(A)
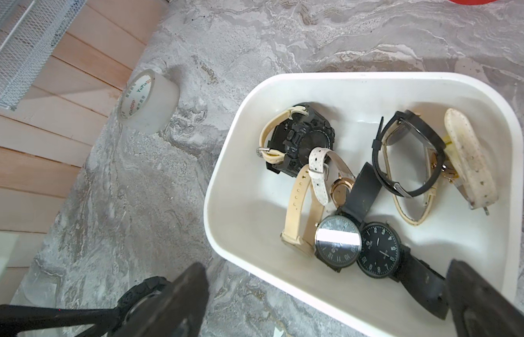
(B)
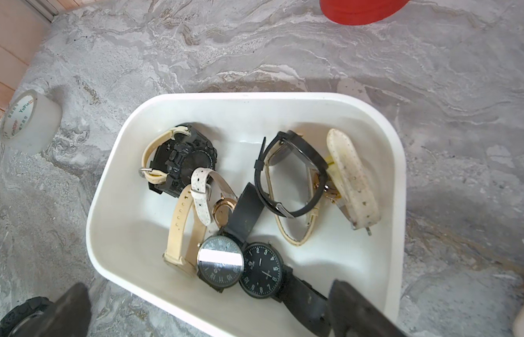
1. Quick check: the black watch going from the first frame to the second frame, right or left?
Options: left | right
left
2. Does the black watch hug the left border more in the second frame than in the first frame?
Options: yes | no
yes
